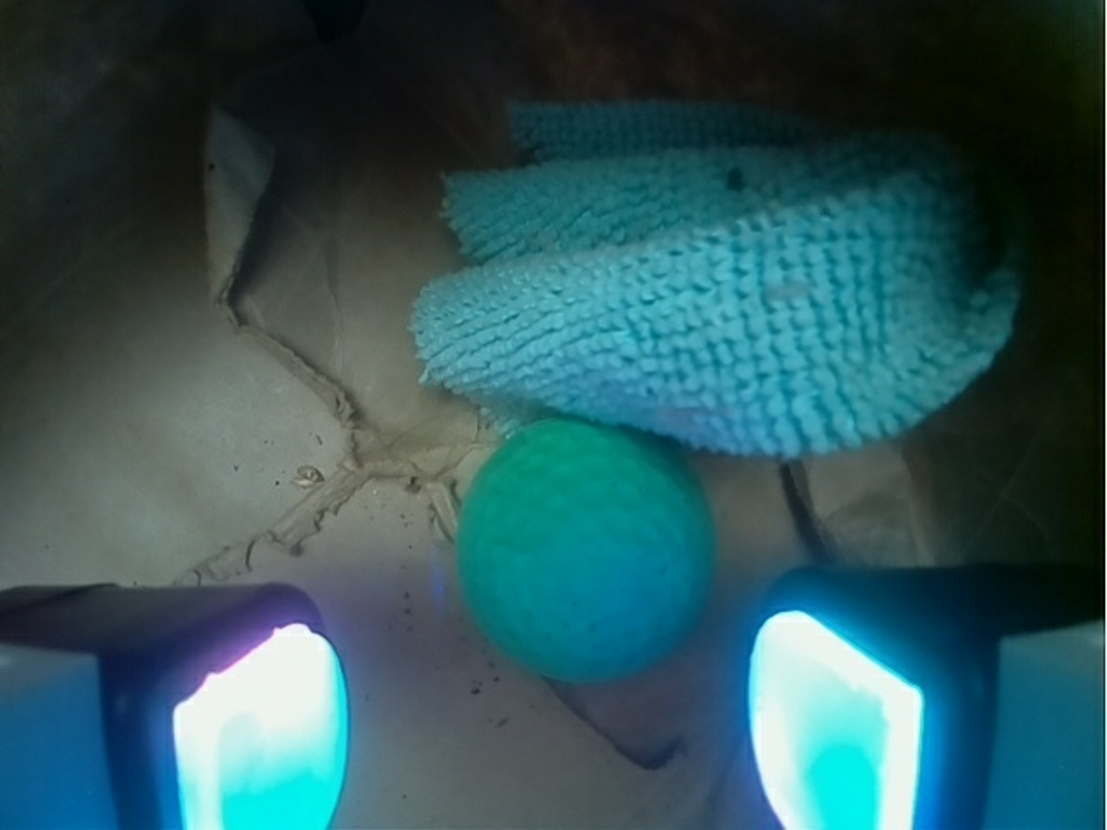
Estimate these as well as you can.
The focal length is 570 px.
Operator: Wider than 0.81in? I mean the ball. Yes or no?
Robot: Yes.
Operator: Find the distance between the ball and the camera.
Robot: Roughly 2.9in.
